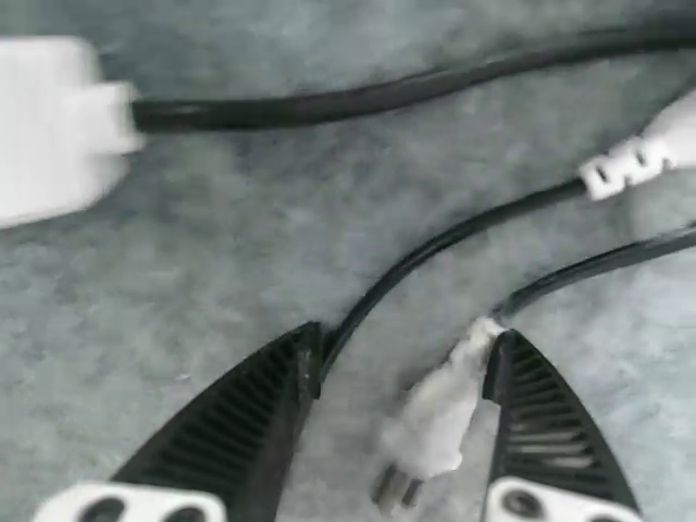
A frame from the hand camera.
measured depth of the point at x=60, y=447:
0.124m.
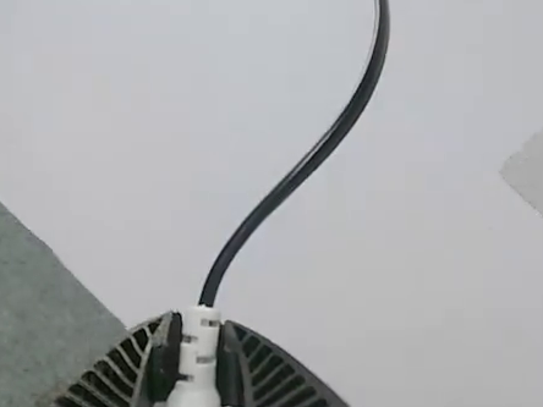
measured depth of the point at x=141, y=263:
0.537m.
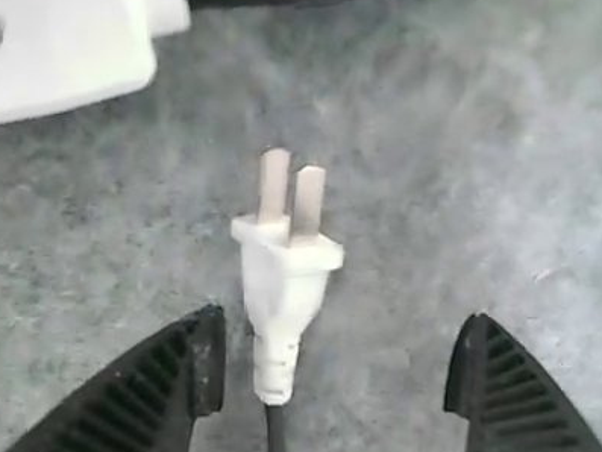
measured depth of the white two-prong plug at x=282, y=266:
0.132m.
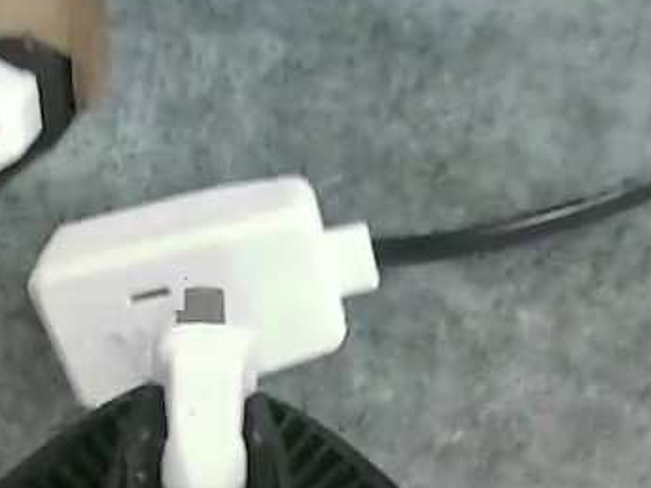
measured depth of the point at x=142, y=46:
0.139m.
